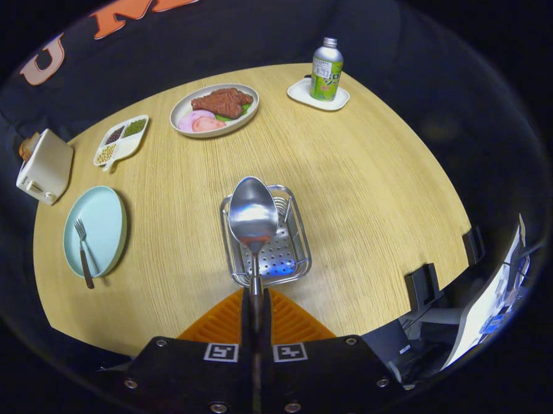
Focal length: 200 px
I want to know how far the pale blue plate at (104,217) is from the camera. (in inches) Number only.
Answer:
11.4
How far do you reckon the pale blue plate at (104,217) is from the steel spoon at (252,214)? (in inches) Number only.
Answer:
13.7
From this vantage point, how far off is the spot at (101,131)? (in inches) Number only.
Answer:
17.0
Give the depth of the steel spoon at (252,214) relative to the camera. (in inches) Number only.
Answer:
5.9
